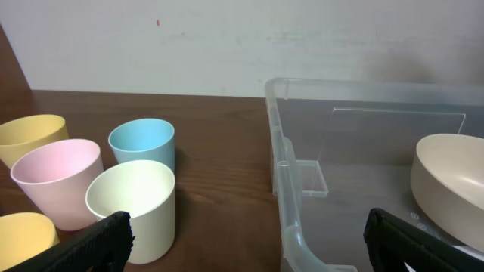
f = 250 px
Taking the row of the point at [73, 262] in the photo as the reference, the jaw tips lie above it.
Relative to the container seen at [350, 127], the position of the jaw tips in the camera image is lower.
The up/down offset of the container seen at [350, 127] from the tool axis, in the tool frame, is 71 mm down.
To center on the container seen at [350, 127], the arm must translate right.
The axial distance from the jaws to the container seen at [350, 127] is 252 mm.
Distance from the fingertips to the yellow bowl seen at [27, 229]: 210 mm.
